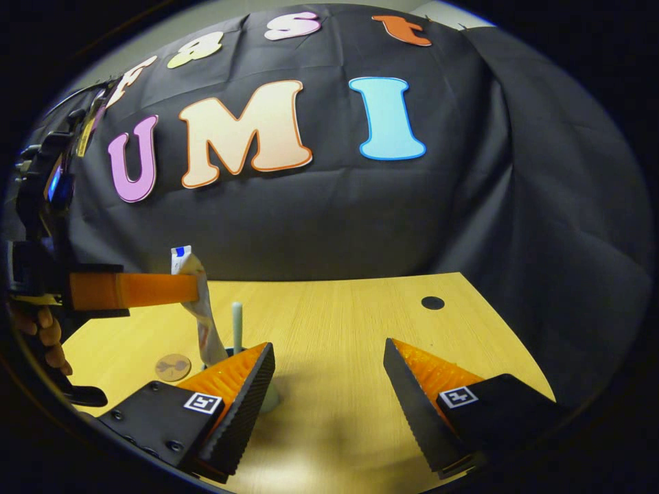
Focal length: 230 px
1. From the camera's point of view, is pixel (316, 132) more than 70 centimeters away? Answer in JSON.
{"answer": false}
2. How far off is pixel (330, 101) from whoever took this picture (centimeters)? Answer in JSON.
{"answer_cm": 46.7}
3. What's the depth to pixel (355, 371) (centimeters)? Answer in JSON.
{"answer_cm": 29.9}
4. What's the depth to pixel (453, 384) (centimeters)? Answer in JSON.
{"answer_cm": 7.6}
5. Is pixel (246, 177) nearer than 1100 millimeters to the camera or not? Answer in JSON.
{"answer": true}
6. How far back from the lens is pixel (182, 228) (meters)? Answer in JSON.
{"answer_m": 0.588}
